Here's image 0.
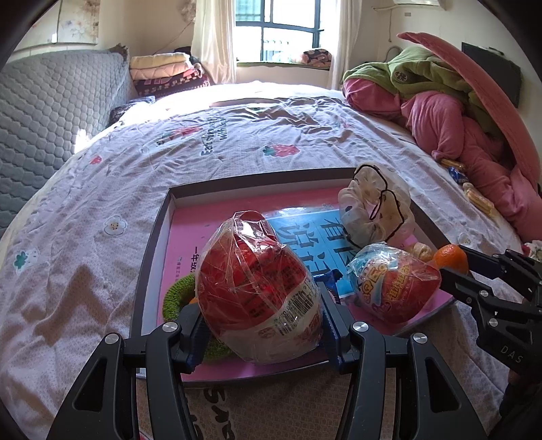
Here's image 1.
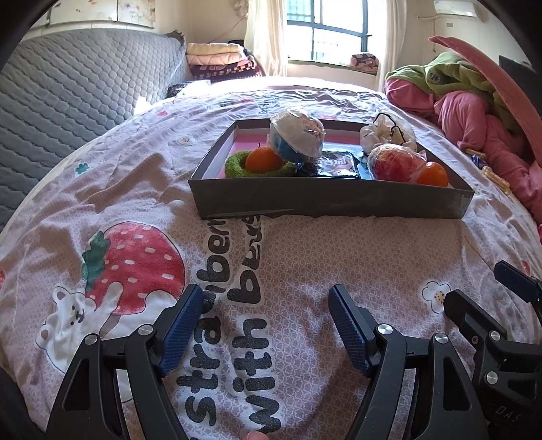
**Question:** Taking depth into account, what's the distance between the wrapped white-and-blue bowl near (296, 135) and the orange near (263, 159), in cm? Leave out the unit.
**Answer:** 5.1

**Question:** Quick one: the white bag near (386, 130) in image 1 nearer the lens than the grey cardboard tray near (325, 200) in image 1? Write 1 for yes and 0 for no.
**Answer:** 0

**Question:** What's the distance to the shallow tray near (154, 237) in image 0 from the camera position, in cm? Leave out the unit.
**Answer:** 19.3

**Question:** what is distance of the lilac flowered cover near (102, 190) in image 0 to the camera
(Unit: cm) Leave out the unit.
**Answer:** 28.5

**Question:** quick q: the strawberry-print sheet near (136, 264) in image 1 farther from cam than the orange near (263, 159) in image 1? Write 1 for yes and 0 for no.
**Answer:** 0

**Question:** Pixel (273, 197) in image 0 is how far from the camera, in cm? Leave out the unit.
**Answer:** 27.5

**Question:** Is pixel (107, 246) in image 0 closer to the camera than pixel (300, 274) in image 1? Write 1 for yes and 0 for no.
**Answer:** 0

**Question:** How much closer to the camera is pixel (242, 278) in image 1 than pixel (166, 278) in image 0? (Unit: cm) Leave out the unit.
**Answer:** 5.3

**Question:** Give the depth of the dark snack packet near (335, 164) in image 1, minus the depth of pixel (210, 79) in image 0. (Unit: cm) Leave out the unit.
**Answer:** -168.1

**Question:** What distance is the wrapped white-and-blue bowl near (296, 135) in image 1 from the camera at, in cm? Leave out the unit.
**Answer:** 15.1

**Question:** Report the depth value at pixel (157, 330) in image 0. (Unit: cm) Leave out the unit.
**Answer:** 6.9

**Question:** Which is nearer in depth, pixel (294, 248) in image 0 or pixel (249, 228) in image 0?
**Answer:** pixel (249, 228) in image 0

